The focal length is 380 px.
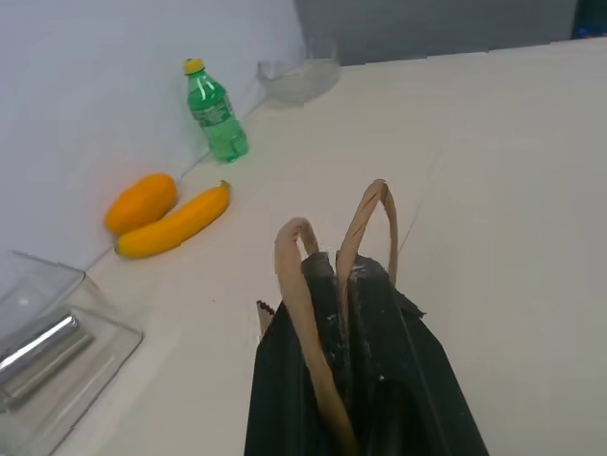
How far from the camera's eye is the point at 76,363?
1.256 ft

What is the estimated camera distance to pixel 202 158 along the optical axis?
665mm

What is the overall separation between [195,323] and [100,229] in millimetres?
248

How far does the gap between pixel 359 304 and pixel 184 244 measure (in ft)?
1.49

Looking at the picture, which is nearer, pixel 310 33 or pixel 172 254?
pixel 172 254

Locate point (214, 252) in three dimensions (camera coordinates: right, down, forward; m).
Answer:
(-0.107, 0.030, 0.459)

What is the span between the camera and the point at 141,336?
386 millimetres

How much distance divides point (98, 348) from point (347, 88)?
0.58m

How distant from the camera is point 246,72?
728mm

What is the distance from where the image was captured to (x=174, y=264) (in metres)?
0.47

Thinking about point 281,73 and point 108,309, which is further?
point 281,73

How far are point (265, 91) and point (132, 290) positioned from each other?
1.471ft

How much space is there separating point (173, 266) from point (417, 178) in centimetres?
30.9

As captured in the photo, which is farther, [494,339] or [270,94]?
[270,94]

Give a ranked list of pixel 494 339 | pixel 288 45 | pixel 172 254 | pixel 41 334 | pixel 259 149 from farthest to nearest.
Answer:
pixel 288 45
pixel 259 149
pixel 172 254
pixel 41 334
pixel 494 339

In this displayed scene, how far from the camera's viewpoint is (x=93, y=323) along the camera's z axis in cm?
40.2

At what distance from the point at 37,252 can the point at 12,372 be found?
0.531ft

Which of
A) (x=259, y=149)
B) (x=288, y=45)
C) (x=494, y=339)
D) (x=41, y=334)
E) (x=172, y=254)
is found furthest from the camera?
(x=288, y=45)

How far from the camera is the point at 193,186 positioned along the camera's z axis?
1.982 ft

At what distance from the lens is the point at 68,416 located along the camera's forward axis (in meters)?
0.34

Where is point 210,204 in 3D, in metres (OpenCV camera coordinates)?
(-0.123, -0.031, 0.501)

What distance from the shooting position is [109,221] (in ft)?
1.73

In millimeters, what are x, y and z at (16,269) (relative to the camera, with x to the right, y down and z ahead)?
(-337, 49, 443)
